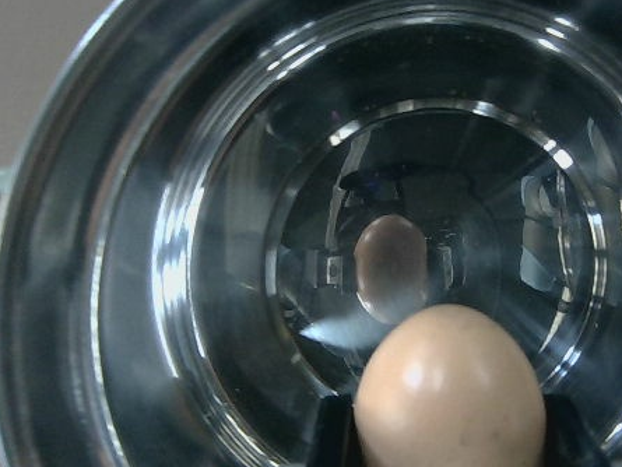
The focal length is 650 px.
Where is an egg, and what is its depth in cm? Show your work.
Position in the image: (449, 401)
Opposite edges: (355, 419), (544, 419)
Span in pixels = 544 − 355 = 189 px
Real span ≈ 4.0 cm
Distance = focal length × real span ÷ span in pixels = 650 × 4.0 ÷ 189 = 13.8 cm
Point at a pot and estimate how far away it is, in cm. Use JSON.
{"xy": [561, 66], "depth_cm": 22.7}
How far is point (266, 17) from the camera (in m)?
0.18
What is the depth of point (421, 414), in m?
0.13
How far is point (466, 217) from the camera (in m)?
0.26
